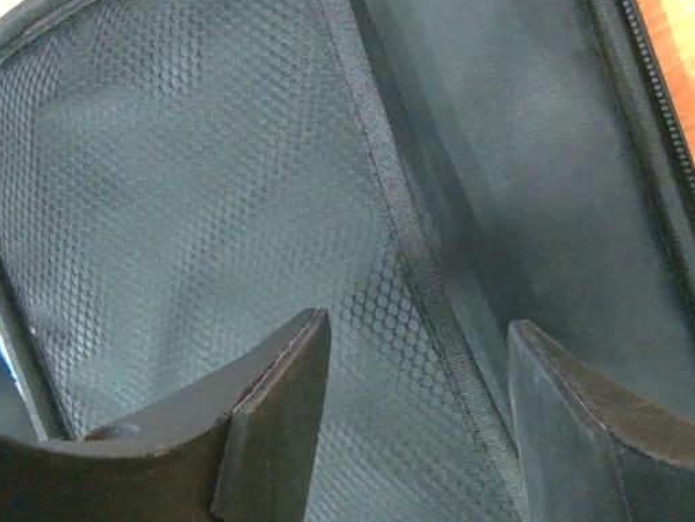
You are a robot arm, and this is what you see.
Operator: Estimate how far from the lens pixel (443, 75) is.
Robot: about 5.7 inches
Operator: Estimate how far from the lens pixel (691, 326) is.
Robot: about 5.4 inches
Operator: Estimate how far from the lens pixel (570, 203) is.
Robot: about 5.5 inches
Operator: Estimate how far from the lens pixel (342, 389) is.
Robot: about 6.7 inches
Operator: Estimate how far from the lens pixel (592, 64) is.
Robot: about 5.3 inches
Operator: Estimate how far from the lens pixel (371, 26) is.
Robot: about 5.9 inches
